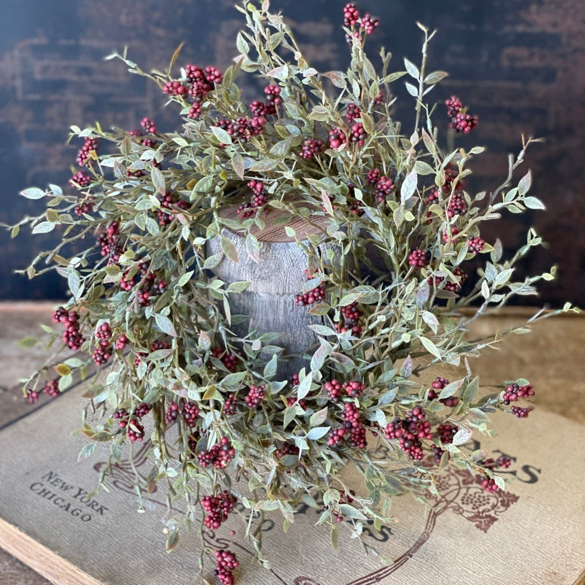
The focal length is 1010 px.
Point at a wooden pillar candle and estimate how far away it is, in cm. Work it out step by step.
Position in the image: (272, 283)
Edge pixels: (264, 212), (289, 378)
Span in the image = √((289 - 264)² + (378 - 212)²) = 168 px
Physical span ≈ 10.0 cm
Depth = focal length × physical span / span in the image = 1010 × 10.0 / 168 = 60.1 cm
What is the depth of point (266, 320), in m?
0.609
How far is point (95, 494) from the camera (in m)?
0.657
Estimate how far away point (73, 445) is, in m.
0.728
